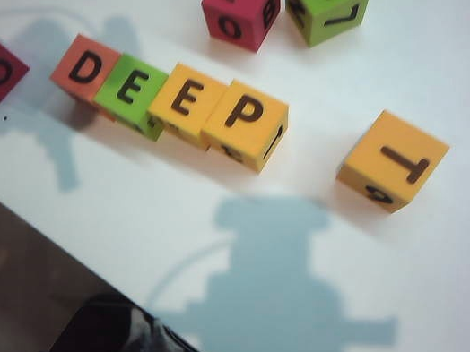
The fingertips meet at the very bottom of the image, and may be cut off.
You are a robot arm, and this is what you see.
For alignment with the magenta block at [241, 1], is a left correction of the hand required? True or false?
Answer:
false
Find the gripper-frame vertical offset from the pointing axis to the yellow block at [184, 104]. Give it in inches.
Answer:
1.6 in down
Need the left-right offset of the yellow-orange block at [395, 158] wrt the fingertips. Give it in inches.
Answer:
5.9 in right
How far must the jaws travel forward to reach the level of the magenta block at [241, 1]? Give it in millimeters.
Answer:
roughly 309 mm
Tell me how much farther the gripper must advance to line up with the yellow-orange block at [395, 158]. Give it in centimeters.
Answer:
roughly 19.1 cm
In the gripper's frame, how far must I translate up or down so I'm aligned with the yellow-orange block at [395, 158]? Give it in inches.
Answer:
2.2 in down
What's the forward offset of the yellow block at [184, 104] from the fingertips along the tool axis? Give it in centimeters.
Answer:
roughly 25.2 cm
